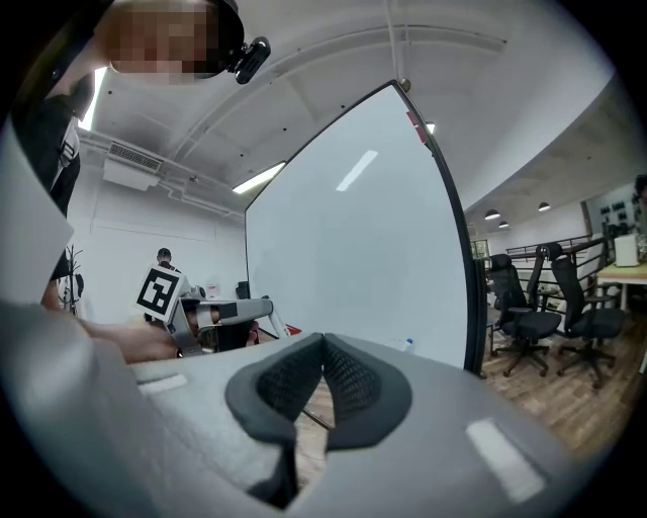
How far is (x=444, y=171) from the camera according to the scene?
9.94 inches

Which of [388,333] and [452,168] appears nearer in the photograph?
[388,333]

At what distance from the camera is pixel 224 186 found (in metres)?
2.78

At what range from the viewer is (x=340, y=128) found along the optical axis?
443 mm

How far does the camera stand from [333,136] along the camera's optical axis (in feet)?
1.53

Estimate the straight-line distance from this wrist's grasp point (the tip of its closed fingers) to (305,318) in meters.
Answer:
0.52

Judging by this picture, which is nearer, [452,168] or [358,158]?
[358,158]

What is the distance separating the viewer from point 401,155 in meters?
0.32

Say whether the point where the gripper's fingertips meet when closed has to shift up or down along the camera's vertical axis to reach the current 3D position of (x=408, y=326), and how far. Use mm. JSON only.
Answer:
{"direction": "down", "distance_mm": 108}

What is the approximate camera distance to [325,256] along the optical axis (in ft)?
1.67

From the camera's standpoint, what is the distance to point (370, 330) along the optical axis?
0.39 metres

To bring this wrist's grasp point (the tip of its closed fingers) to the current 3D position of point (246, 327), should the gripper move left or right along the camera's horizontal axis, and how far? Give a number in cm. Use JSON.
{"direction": "left", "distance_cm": 11.7}

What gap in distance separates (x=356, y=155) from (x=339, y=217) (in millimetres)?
201

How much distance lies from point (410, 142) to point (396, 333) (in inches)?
18.93

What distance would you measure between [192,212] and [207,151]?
1.46 metres

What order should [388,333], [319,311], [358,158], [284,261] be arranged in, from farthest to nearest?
[284,261]
[319,311]
[358,158]
[388,333]

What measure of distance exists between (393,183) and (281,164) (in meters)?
2.38

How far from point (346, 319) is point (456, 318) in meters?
0.30

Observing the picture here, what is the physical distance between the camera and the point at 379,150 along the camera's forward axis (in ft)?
1.16

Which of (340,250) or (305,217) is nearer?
(340,250)

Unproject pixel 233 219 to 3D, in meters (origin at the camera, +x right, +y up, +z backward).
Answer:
(-2.478, 1.077, -3.721)

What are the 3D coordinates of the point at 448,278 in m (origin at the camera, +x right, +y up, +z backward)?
(0.257, -0.042, -0.262)

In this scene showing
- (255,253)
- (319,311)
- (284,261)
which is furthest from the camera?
(255,253)

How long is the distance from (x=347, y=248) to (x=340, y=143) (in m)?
0.36

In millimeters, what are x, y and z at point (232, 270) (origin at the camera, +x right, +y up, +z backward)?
(-2345, -308, -3532)

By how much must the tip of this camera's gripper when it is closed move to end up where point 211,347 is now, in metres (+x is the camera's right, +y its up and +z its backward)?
(-0.164, -0.083, -0.075)

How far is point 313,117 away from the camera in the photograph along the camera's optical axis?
2.11 metres
